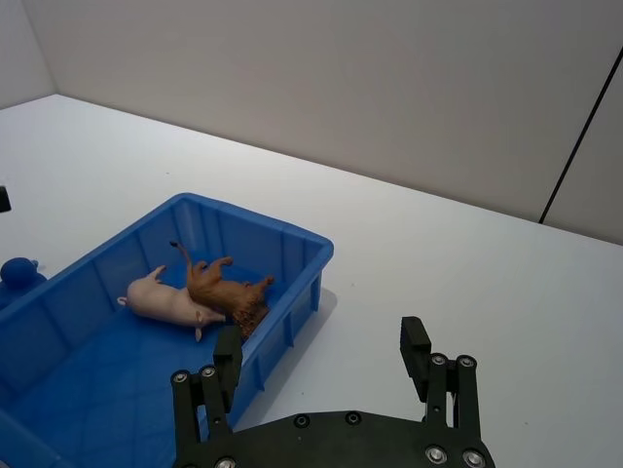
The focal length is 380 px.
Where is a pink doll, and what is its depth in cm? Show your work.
Location: (164, 300)
Opposite edges: (135, 280), (201, 335)
Size in pixels = sqrt((201 - 135)^2 + (335 - 280)^2) = 86 px
Physical size: about 7.9 cm
Depth = focal length * physical size / size in pixels = 380 * 7.9 / 86 = 34.9 cm
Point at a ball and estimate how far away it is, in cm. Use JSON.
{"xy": [18, 271], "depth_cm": 35.2}
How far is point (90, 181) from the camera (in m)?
0.555
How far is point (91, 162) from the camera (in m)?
0.599
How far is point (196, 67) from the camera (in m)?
0.620
